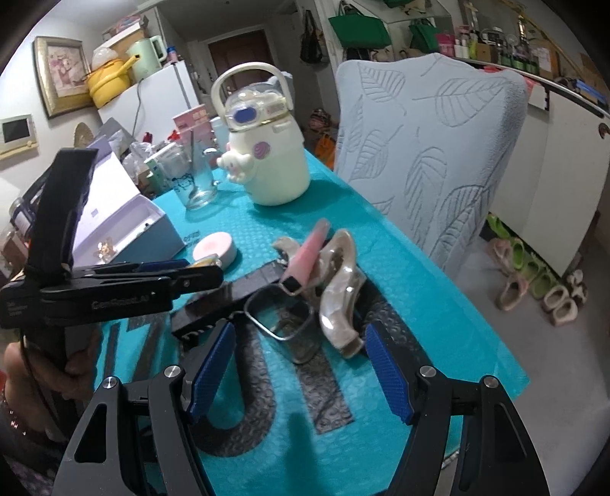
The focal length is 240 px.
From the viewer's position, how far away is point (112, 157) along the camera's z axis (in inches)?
16.37

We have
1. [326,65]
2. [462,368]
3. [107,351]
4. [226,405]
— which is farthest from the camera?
[326,65]

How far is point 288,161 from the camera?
0.271 metres

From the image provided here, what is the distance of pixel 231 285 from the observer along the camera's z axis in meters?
0.206

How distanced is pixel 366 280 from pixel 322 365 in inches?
3.22

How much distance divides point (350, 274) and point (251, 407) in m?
0.119

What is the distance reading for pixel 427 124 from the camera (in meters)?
0.269

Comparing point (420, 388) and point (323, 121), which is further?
point (323, 121)

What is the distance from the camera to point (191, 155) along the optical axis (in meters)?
0.324

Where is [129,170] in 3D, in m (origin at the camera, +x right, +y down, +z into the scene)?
(-0.445, -0.235, 0.461)

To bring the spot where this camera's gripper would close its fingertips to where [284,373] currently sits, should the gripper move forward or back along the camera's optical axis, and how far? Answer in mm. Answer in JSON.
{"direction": "forward", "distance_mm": 26}

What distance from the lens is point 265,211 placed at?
1.048 feet

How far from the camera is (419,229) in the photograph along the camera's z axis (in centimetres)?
31.9

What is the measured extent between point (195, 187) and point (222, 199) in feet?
0.174

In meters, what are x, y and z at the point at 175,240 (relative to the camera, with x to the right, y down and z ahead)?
(-0.174, -0.027, 0.294)

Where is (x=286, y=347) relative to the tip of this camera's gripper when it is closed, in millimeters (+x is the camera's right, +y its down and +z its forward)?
(-11, 28, 38)

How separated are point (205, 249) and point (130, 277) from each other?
0.139m

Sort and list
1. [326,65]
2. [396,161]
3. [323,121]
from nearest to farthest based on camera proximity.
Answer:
[396,161], [326,65], [323,121]

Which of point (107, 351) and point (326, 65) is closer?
point (107, 351)

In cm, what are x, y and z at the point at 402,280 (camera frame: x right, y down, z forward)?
(8.5, 1.7, 18.4)

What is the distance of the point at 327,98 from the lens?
201.2 cm

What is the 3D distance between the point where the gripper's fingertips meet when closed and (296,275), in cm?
3.1

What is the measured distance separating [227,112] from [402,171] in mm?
279

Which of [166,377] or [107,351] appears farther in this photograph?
[107,351]

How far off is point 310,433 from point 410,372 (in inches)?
3.45

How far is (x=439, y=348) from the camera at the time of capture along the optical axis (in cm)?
13.3

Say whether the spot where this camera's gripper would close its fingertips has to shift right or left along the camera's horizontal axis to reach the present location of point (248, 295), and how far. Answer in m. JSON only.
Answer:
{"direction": "left", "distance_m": 0.045}
